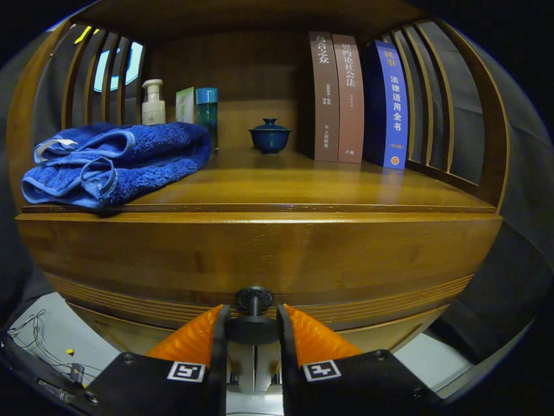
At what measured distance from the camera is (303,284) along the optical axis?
131 mm

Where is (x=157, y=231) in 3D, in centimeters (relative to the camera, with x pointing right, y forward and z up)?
(-6.9, 11.0, -1.5)

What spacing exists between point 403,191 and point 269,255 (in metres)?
0.134

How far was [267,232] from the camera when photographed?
0.116 metres

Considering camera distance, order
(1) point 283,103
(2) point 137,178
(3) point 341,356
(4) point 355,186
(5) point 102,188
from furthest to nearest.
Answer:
(1) point 283,103
(4) point 355,186
(2) point 137,178
(5) point 102,188
(3) point 341,356

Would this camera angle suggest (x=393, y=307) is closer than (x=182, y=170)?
Yes

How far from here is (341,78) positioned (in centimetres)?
25.2

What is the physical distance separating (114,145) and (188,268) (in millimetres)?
124

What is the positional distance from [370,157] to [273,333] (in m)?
0.336

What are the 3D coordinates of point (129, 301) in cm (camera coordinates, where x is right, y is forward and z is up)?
(-11.7, 12.6, -8.4)

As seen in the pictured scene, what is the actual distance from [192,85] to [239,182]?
14.71 inches

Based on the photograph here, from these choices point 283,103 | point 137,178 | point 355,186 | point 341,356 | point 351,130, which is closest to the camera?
point 341,356

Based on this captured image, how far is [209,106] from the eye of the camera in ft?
0.985

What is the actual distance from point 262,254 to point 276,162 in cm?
18.0

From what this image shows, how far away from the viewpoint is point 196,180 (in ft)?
0.593

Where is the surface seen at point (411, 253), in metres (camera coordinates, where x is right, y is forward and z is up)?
(0.096, 0.128, -0.034)

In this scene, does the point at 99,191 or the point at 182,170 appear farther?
the point at 182,170

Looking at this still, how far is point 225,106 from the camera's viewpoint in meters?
0.399

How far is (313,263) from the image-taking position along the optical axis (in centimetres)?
12.6

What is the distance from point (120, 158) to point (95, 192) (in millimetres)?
43

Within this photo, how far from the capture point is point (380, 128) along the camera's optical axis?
0.289m

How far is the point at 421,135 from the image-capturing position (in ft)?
0.917

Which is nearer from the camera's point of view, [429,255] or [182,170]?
[429,255]
